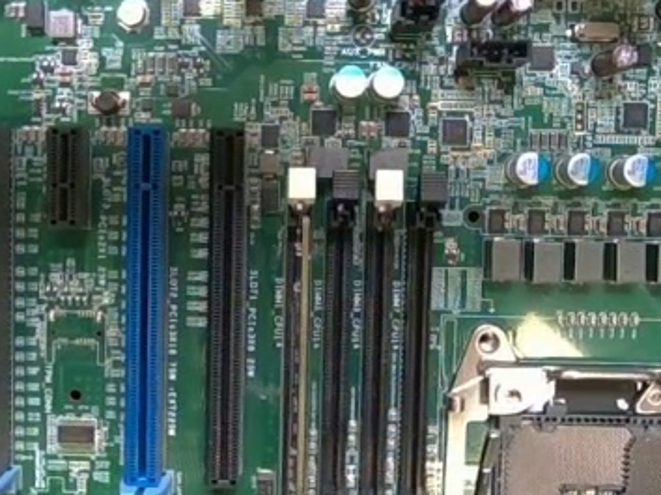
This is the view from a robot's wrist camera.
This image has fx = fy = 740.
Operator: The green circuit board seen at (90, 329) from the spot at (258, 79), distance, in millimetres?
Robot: 79 millimetres
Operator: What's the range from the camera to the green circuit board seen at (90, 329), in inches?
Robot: 7.4 inches
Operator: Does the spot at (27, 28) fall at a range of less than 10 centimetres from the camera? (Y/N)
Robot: N
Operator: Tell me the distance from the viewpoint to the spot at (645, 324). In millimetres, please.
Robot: 199 millimetres
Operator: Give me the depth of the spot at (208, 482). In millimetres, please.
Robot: 186 millimetres
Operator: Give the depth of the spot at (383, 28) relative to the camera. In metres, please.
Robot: 0.191 metres
